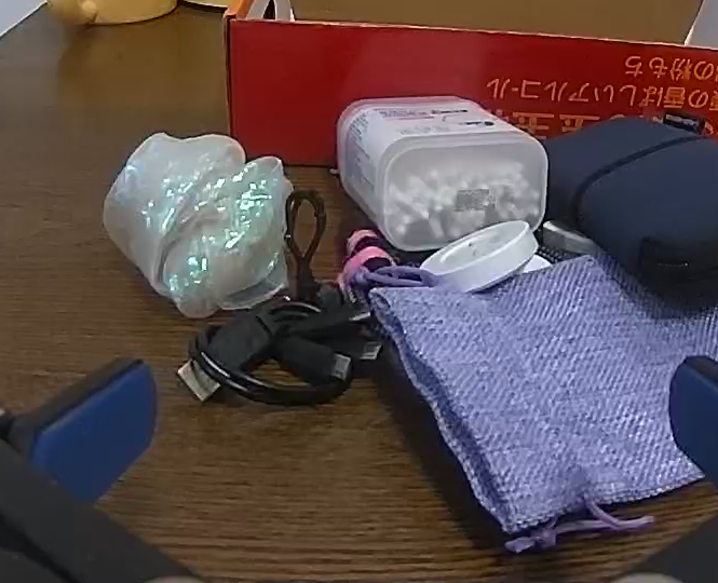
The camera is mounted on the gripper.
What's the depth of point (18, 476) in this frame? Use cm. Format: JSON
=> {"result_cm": 8.3}
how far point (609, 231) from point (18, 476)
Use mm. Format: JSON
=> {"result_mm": 223}
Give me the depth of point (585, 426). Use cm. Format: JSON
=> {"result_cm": 21.2}
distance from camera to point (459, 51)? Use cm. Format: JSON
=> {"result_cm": 34.4}
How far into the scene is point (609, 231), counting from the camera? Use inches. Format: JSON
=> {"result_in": 10.4}
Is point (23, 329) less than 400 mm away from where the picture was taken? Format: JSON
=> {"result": true}
